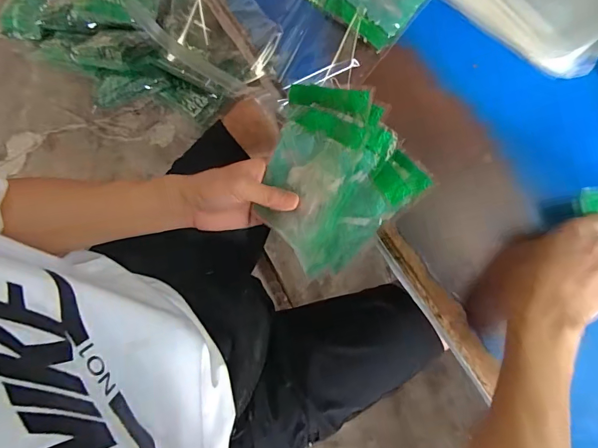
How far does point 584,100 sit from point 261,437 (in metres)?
0.58

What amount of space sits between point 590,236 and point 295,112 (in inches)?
12.24

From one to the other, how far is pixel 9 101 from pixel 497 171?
1.52 meters

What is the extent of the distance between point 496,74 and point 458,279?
0.903ft

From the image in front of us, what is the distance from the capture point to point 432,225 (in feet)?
1.40

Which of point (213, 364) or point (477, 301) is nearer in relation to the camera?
point (477, 301)

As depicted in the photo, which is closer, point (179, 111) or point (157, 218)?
point (157, 218)

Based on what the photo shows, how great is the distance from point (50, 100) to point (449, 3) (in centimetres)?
131.8

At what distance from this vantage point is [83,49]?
1206mm

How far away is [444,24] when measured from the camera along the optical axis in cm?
47.2

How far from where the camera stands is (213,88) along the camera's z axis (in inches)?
47.58

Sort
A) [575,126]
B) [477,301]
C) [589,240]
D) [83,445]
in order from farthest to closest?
[575,126] → [477,301] → [589,240] → [83,445]

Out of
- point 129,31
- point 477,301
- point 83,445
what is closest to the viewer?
point 83,445

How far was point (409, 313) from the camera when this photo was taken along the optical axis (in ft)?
1.51

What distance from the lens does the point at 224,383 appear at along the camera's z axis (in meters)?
0.46

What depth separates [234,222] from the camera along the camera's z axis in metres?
0.44

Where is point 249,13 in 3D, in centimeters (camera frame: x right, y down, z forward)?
(-7.6, -32.8, 56.7)

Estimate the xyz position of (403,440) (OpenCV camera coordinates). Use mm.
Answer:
(280, 564, 1061)

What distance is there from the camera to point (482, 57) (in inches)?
18.57

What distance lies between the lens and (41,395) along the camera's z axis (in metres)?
0.26

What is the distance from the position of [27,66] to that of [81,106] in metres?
0.23

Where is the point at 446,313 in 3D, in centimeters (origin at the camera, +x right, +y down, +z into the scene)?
(16.0, 9.4, 41.3)

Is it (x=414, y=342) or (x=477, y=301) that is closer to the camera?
(x=477, y=301)
